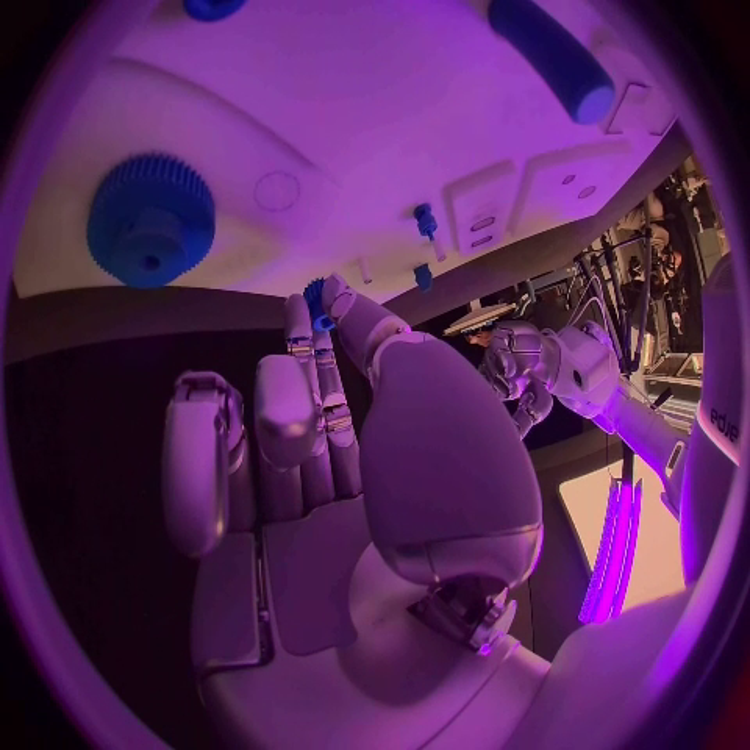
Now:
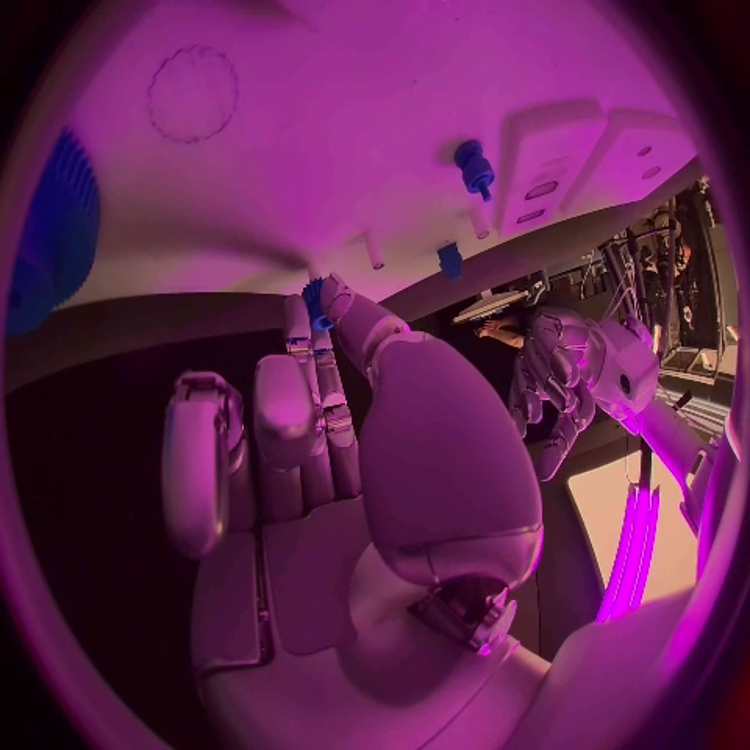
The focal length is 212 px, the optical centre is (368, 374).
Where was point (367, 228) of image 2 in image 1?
[360, 256]
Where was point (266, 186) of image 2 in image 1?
[302, 234]
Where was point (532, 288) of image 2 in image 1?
[519, 300]
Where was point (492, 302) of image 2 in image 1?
[481, 314]
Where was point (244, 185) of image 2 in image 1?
[291, 233]
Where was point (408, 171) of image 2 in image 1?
[384, 224]
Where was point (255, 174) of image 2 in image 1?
[298, 228]
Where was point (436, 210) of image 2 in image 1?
[406, 243]
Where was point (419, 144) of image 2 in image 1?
[389, 210]
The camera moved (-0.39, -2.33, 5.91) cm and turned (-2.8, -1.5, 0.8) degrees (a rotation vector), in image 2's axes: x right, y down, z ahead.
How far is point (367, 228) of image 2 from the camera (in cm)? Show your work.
In image 1: (360, 256)
Lens distortion: too large to triangulate
Estimated depth ≈ 11.1 cm
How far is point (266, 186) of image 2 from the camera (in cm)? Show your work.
In image 1: (302, 234)
Lens distortion: too large to triangulate
Estimated depth ≈ 5.8 cm
